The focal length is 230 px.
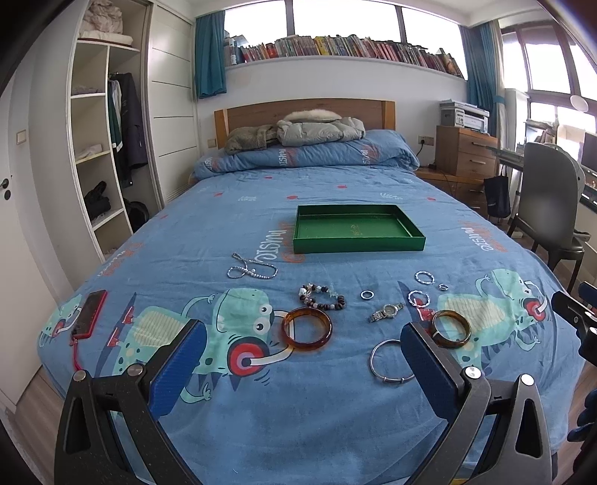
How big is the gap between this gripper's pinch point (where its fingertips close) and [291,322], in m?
0.224

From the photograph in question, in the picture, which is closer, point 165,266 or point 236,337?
point 236,337

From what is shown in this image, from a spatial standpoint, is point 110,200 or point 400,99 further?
point 400,99

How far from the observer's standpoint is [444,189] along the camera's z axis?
1569 mm

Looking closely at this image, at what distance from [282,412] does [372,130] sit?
1.843 meters

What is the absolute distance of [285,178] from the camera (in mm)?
1146

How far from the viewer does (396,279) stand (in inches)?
15.55

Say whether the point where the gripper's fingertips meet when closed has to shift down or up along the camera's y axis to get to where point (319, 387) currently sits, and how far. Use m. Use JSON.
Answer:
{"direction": "down", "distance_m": 0.127}

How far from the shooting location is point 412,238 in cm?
46.4

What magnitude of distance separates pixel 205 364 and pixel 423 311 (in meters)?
0.341

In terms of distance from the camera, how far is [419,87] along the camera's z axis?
146.9 cm

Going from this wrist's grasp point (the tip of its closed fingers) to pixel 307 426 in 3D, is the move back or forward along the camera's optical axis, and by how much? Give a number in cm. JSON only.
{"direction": "forward", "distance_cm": 7.2}

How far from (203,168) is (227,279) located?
125.6cm

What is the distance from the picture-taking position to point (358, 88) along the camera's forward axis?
1.542 metres

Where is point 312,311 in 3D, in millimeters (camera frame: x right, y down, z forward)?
(13, 89, 351)

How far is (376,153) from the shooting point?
4.505ft

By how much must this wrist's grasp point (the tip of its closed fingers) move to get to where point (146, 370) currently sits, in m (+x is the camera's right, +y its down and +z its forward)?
(-0.058, 0.008, -0.068)

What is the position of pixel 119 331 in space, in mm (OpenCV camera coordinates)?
(-354, 148, 318)

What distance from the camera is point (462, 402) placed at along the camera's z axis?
50 millimetres

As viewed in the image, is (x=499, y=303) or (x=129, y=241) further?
(x=129, y=241)

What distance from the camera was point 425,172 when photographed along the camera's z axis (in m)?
1.586

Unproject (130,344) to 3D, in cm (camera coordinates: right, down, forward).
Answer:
(-30.4, 15.9, 29.4)

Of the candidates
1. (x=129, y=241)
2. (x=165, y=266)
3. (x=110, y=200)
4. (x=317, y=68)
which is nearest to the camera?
(x=165, y=266)

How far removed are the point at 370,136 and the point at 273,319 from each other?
1.528 m

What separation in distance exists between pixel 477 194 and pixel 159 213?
232.1 centimetres

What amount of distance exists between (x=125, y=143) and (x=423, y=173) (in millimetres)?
2135

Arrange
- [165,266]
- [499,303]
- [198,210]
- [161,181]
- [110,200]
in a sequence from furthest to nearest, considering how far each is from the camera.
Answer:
[161,181] → [110,200] → [198,210] → [165,266] → [499,303]
